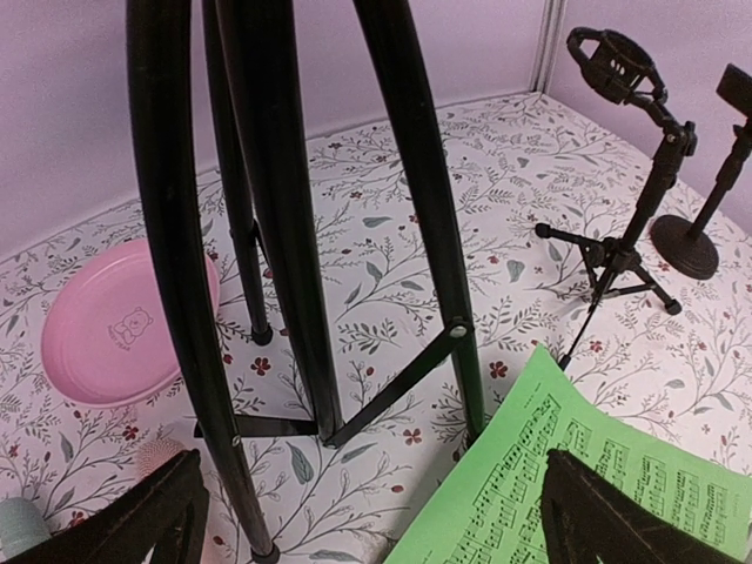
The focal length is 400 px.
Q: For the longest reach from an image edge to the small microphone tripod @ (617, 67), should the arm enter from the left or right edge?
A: left
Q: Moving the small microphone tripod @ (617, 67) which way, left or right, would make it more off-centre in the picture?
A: right
